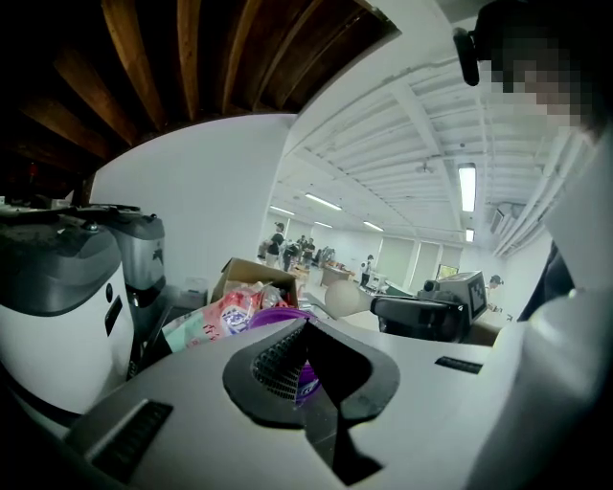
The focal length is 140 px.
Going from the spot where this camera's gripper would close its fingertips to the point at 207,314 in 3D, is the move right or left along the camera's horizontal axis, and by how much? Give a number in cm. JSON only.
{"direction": "left", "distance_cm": 22.9}

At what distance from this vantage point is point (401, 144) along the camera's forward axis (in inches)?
54.15

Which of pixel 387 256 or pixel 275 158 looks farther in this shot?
pixel 387 256

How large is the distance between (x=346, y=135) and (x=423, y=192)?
1884mm

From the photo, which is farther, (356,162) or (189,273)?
(356,162)

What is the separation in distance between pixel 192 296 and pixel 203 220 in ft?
2.147

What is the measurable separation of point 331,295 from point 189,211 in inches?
53.54

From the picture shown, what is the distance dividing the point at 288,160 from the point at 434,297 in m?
2.921

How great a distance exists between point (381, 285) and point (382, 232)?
6.478ft

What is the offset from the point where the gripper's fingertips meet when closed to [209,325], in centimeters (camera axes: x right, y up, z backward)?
(-22.1, -12.1, -15.7)

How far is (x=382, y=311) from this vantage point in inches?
6.54

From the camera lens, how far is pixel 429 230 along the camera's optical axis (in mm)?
3745

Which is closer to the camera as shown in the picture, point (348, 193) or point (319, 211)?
point (348, 193)

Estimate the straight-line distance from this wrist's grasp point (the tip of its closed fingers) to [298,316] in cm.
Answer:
24.6

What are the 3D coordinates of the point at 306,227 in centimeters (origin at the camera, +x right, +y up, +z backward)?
(4.4, 77.3, -535.8)

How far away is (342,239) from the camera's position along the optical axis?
17.508 feet

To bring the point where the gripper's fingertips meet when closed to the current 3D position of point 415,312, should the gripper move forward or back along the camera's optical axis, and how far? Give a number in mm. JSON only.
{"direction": "forward", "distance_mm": 38}

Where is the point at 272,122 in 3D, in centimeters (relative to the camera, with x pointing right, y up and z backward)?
(-33.9, 132.9, -122.4)

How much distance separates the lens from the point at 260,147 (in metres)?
1.242

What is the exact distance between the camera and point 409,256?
442.2cm

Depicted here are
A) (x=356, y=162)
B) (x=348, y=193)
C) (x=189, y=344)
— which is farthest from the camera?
(x=348, y=193)

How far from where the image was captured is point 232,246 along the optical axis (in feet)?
4.266

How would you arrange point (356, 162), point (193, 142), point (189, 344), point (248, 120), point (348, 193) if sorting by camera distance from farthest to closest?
1. point (348, 193)
2. point (356, 162)
3. point (248, 120)
4. point (193, 142)
5. point (189, 344)

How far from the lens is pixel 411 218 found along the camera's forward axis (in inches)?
146.90

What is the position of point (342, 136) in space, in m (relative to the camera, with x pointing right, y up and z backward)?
(0.490, 1.461, -1.588)

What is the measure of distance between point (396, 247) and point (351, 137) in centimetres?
454.5

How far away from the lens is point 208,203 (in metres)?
1.095
